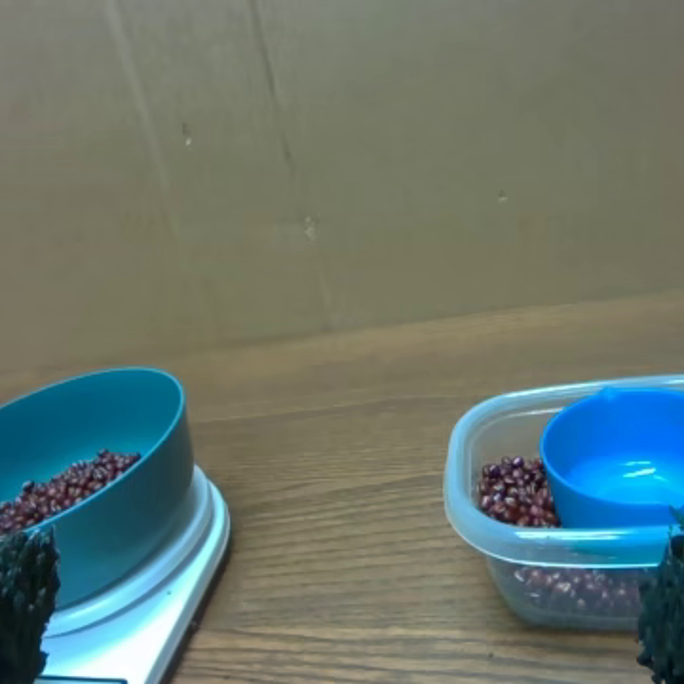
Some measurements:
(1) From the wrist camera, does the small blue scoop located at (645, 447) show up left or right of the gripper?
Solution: right
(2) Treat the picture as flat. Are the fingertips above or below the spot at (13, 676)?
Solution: above
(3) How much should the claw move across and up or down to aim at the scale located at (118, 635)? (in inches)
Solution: 4.9 left, then 7.7 down
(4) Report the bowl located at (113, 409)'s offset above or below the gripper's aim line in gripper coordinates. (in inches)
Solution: 5.7 down
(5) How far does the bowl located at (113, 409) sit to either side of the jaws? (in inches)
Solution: 6.7 left
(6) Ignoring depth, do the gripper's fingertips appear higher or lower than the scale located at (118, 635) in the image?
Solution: higher
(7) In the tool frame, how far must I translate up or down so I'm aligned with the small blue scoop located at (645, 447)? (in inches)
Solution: 4.5 down
